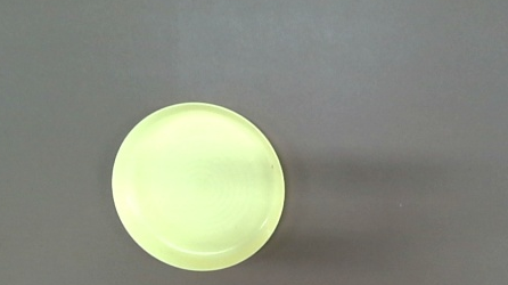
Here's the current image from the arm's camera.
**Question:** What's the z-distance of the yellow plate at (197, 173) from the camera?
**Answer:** Somewhere near 48.4 centimetres.

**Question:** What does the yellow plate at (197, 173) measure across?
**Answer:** I'd say 18.6 centimetres.

